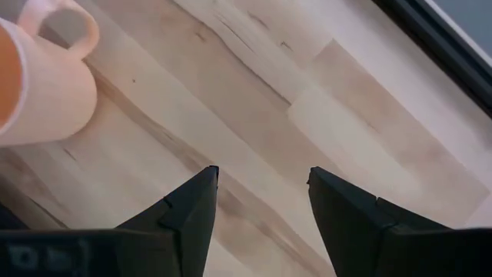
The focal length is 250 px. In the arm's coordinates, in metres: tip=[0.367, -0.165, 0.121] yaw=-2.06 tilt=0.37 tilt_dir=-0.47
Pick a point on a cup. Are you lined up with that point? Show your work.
Cup: pixel (42, 73)
Spot straight below the gripper: (257, 159)
Gap right in the picture ≈ -0.141 m
Gap up in the picture ≈ 0.061 m
Picture right, in the arm's axes = (cos(yaw), sin(yaw)) = (cos(-2.06), sin(-2.06)) = (-0.470, -0.883)
Picture up, in the arm's axes = (-sin(yaw), cos(yaw)) = (0.883, -0.470)
Move = gap right · picture right + gap up · picture up = -0.141 · (-0.470, -0.883) + 0.061 · (0.883, -0.470) = (0.120, 0.096) m
Goal = tip + move = (0.367, -0.165) + (0.120, 0.096) = (0.487, -0.069) m
Distance to move = √(0.120² + 0.096²) = 0.154 m
Lined up (within 0.02 m)? 0.154 ≥ 0.02, so no
